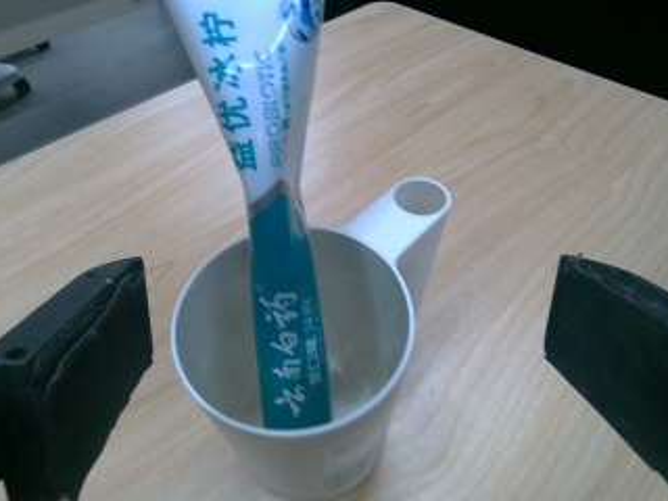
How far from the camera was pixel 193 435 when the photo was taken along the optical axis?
0.211 metres

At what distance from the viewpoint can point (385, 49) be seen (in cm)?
45.0

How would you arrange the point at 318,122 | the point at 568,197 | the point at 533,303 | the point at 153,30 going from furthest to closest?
the point at 153,30 → the point at 318,122 → the point at 568,197 → the point at 533,303

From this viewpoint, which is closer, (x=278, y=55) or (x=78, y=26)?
(x=278, y=55)

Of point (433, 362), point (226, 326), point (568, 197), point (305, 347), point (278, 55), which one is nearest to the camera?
point (278, 55)

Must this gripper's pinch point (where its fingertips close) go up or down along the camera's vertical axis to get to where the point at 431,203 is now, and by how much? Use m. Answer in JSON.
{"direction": "up", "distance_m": 0.026}

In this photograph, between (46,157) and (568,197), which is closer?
(568,197)

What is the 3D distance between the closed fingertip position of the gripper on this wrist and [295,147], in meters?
0.037

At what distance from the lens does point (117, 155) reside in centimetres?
35.1

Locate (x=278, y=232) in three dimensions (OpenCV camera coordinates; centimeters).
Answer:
(-1.6, -0.5, 12.5)

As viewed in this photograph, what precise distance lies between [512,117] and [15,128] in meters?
1.616

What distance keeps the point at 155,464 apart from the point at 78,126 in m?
1.509

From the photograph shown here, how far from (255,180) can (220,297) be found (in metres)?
0.062

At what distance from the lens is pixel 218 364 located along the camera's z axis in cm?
16.8

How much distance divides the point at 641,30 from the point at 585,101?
736mm

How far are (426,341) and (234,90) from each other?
0.581 feet

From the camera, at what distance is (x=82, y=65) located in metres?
1.669

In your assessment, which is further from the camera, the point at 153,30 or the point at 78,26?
the point at 153,30

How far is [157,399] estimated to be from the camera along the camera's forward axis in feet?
0.729

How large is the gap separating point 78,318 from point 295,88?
0.245ft

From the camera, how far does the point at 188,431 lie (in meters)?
0.213

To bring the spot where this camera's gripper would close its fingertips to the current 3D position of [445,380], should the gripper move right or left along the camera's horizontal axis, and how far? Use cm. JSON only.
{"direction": "right", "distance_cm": 5.4}

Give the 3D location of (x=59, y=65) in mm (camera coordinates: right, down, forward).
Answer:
(-1068, -719, 1673)

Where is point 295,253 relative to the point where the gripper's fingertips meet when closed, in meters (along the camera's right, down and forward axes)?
(-0.012, -0.007, 0.017)

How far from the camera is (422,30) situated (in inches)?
18.64

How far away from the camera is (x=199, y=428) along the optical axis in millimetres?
213

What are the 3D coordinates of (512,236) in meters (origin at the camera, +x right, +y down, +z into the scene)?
(0.110, -0.008, 0.290)
